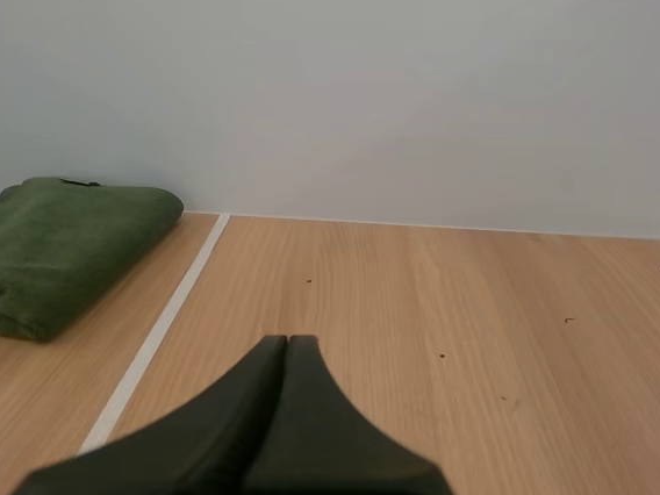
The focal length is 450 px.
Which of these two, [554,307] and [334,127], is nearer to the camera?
[554,307]

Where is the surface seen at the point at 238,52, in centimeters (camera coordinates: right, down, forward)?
(-8.3, -17.7, 40.8)

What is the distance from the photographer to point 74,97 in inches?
17.40

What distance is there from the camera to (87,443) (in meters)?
0.26

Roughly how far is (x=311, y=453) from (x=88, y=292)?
0.34 meters

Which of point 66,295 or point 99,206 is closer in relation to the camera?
point 66,295

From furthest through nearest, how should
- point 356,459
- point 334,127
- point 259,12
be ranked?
point 334,127, point 259,12, point 356,459

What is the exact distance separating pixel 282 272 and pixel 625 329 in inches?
11.25

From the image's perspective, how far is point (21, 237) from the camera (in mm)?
370

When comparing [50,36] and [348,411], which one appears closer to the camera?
[348,411]

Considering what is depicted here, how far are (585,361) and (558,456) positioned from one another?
9.1 cm

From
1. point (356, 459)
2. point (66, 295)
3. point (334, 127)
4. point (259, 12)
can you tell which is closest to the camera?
point (356, 459)

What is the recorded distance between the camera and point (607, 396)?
293 millimetres

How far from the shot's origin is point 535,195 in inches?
18.27

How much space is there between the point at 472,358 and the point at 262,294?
0.570ft

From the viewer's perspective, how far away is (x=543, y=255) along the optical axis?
1.465 ft

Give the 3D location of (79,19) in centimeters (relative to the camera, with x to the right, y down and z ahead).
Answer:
(-22.4, -20.4, 40.0)

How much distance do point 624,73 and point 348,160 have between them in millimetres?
263

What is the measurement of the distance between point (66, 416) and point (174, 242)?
20.6cm

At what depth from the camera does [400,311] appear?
36.5 cm

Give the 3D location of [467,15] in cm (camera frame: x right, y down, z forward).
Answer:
(11.8, -19.8, 37.8)

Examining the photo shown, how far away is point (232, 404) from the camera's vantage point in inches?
3.09

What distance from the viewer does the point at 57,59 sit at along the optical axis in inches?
16.64
